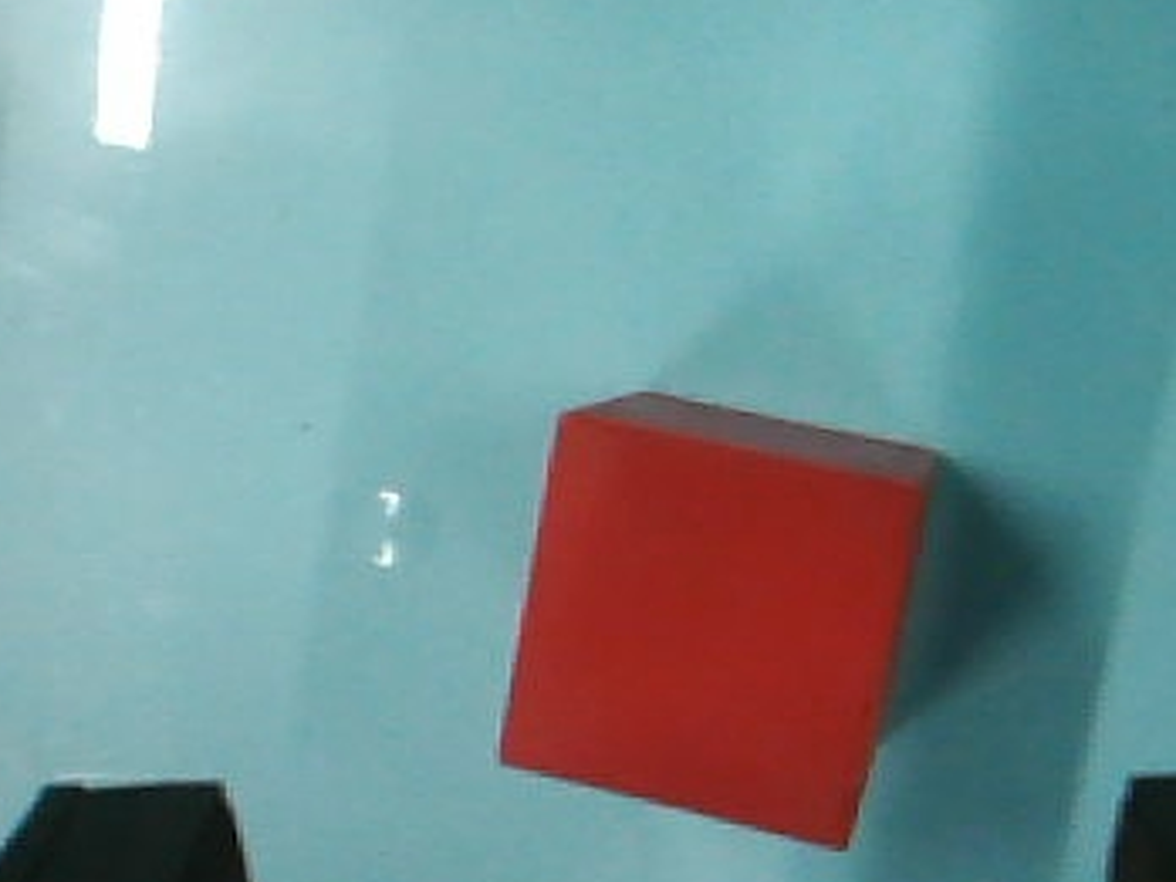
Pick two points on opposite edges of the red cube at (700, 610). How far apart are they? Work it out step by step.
Real size ≈ 3.4 cm
Edges: (531, 576), (898, 651)
Apparent size = √((898 − 531)² + (651 − 576)²) = 375 px
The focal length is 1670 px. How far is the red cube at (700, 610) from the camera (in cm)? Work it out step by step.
Depth = focal length × real size / apparent size = 1670 × 3.4 / 375 = 15.1 cm
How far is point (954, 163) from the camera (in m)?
0.191
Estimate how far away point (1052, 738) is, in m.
0.193
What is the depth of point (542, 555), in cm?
15.3
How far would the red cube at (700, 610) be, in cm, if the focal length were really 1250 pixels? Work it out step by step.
Depth = focal length × real size / apparent size = 1250 × 3.4 / 375 = 11.3 cm
